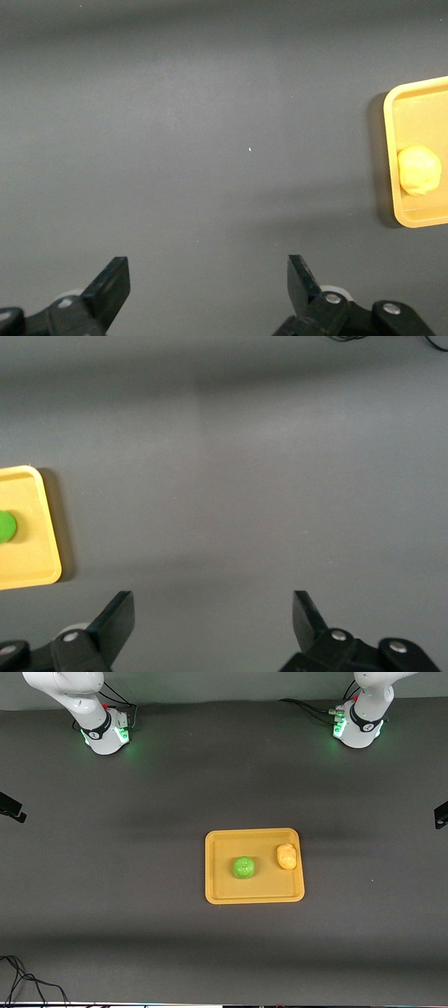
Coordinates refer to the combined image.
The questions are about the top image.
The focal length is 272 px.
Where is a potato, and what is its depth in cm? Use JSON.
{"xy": [419, 169], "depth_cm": 46.0}
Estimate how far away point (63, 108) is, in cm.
53.2
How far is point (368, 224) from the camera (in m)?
0.53
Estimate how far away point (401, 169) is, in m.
0.48
